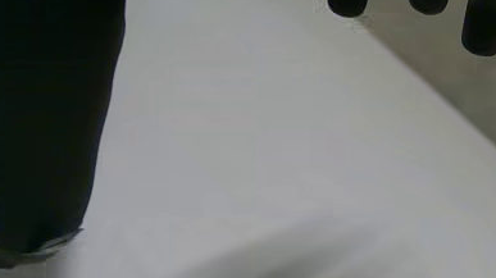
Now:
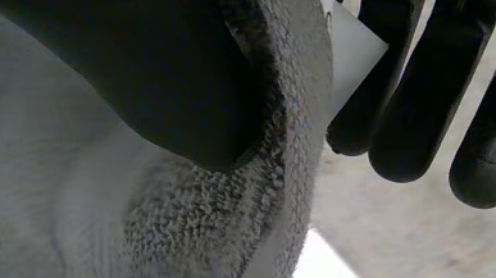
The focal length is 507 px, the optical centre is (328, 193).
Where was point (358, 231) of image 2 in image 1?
out of view
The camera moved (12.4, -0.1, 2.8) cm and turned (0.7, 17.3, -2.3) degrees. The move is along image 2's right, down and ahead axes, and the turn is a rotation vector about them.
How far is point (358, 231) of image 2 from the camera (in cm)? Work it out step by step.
Match in image 1: out of view, so can't triangulate
Depth ≈ 66.0 cm
